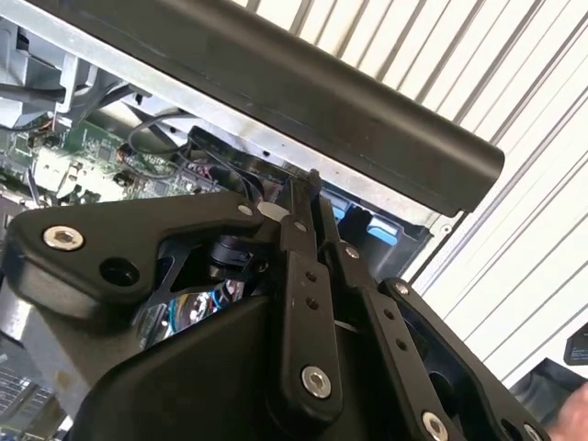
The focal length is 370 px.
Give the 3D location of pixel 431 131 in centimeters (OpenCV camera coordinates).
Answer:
(6.2, -3.9, 16.3)

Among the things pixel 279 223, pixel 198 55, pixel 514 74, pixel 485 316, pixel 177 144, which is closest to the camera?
pixel 279 223

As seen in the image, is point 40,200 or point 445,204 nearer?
point 445,204

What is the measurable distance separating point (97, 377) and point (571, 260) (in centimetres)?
42.9

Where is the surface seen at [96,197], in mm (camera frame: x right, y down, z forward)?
(-198, -21, 363)

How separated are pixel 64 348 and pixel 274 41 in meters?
0.138

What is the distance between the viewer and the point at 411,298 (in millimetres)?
118

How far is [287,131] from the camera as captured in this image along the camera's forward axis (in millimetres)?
166

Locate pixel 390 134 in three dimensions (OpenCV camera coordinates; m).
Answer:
(0.044, -0.038, 0.163)

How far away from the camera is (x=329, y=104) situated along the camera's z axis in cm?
15.9

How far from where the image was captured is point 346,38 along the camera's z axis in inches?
11.43

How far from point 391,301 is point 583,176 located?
32.2 cm

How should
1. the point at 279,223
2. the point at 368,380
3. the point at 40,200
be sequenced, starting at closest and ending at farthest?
the point at 368,380 < the point at 279,223 < the point at 40,200

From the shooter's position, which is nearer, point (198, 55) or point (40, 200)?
point (198, 55)

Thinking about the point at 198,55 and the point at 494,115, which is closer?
the point at 198,55

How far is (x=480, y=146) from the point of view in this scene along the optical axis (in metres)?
0.167

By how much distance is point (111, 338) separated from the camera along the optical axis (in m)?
0.069

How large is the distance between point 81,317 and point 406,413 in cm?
6.4

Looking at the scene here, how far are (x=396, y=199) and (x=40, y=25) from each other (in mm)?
177

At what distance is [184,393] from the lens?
0.201ft

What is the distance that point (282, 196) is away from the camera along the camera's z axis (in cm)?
15.9

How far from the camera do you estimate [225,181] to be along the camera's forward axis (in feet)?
1.121

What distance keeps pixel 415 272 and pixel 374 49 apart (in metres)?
0.193
